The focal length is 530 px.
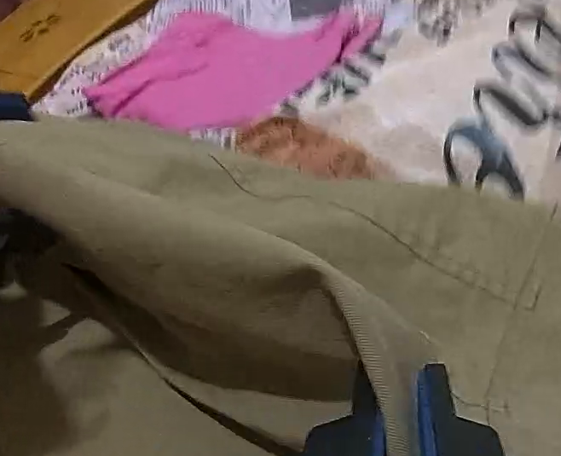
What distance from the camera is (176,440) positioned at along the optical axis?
171 mm

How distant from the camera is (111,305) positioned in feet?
0.67

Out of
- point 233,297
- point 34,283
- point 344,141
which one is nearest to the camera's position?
point 233,297

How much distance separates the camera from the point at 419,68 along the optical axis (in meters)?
0.32

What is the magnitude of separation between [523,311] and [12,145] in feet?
0.67

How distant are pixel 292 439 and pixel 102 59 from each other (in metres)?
0.51

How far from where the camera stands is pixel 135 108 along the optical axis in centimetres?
46.3

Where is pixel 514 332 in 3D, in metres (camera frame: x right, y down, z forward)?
(0.089, 0.041, 0.185)

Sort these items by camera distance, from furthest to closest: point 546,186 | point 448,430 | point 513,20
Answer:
point 513,20 → point 546,186 → point 448,430

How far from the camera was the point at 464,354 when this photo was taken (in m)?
0.18

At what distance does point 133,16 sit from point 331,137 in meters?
0.55

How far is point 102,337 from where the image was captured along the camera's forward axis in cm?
20.0

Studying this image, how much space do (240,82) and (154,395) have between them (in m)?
0.32

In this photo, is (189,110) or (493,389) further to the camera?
(189,110)

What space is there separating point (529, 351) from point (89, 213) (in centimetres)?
16.4

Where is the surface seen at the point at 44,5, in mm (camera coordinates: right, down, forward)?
(-436, -388, 812)

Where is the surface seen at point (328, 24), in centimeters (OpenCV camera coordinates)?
(3.8, -18.8, 46.1)

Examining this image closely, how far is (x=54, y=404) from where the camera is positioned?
0.608 feet

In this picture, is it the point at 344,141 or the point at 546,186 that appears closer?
the point at 546,186

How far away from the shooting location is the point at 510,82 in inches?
11.41

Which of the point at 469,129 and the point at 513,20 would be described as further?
the point at 513,20

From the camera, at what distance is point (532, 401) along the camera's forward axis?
16.8 cm

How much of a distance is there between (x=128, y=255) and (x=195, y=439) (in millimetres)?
67
